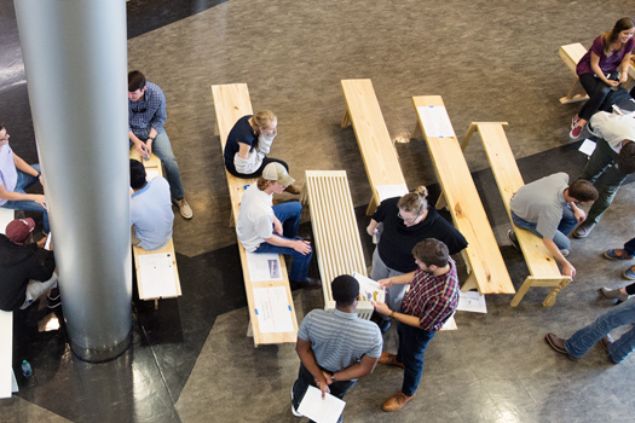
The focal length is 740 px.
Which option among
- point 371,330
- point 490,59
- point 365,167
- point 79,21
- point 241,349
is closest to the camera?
point 79,21

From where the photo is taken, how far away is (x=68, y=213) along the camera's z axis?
160 inches

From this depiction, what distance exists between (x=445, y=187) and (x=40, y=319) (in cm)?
351

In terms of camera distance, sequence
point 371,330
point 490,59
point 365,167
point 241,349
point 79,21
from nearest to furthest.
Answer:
point 79,21
point 371,330
point 241,349
point 365,167
point 490,59

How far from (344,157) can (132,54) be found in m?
2.56

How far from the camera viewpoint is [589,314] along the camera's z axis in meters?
6.43

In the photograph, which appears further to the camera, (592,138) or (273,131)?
(592,138)

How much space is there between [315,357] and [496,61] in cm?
492

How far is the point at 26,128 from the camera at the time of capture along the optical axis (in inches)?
264

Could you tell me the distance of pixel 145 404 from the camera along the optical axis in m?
5.17

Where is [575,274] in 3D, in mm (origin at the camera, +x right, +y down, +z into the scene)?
(2049, 524, 6684)

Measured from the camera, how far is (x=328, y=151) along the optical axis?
712cm

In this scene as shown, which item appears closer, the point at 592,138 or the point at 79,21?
the point at 79,21

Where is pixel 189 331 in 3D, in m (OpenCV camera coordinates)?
(-1.00, 0.93, 5.63)

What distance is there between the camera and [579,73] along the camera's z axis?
24.5 ft

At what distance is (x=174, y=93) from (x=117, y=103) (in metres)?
3.81

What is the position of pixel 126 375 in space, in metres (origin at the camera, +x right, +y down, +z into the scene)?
(-1.41, 1.21, 5.28)

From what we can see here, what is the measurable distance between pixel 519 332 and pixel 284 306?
1.95 m

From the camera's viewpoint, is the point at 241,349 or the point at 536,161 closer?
the point at 241,349

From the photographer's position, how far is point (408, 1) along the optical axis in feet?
29.7

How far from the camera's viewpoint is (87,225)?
164 inches

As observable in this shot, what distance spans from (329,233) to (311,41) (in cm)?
308

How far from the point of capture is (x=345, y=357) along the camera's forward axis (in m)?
4.62
